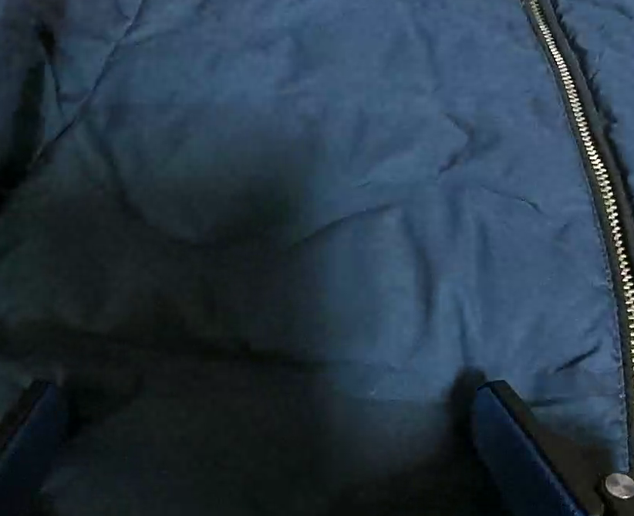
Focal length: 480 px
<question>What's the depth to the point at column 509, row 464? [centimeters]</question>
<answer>8.8 cm</answer>
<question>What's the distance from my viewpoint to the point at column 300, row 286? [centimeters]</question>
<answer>11.8 cm</answer>
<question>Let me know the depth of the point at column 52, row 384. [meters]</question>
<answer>0.096 m</answer>
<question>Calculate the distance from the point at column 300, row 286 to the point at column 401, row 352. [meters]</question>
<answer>0.030 m</answer>
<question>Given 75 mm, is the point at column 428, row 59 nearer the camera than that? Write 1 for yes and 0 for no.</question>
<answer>0</answer>
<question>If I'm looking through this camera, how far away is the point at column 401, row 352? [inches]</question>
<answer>4.3 in</answer>
